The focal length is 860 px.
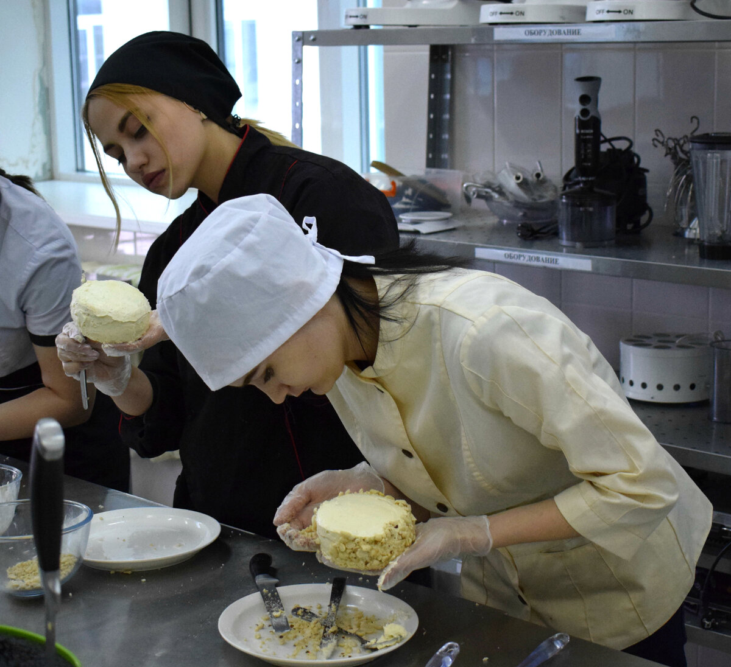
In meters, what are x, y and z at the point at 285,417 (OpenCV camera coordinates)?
(-0.15, 0.15, 1.56)

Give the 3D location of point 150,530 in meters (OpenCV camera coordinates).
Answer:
(-0.35, 0.32, 1.41)

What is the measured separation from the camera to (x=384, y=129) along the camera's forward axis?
2.86 metres

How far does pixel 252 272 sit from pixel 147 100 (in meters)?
0.61

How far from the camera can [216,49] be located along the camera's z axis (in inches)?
152

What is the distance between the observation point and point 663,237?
2.22 meters

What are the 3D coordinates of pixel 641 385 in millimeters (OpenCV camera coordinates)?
(697, 131, 2176)

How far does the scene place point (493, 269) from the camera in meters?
2.73

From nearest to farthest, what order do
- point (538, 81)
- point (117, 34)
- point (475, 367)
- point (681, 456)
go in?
point (475, 367)
point (681, 456)
point (538, 81)
point (117, 34)

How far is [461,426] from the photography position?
119cm

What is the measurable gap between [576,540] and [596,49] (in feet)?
5.20

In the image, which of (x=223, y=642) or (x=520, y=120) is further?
(x=520, y=120)

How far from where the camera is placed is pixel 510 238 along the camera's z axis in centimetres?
228

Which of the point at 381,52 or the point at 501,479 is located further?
the point at 381,52

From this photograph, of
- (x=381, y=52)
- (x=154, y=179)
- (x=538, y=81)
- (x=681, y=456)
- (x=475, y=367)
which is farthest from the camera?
(x=381, y=52)

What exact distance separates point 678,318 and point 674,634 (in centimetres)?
117

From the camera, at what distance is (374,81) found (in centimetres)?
347

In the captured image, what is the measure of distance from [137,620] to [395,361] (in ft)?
1.62

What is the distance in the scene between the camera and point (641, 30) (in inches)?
73.0

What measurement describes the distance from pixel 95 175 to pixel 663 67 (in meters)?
3.10

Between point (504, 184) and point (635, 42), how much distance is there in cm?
49

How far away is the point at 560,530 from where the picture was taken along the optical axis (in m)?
1.10
